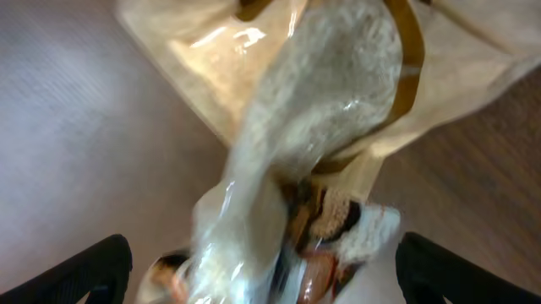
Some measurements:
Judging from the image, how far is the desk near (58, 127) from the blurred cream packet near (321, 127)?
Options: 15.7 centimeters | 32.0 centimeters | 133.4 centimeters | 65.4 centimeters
15.7 centimeters

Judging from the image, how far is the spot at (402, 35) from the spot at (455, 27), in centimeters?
1.7 centimeters

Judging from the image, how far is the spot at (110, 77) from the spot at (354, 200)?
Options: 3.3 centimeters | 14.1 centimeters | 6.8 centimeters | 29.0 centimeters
14.1 centimeters

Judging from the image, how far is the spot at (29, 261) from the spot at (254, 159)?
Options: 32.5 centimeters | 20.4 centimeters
20.4 centimeters

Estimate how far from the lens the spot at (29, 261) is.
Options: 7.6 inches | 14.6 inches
7.6 inches

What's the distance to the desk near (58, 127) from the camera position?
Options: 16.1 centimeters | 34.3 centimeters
16.1 centimeters

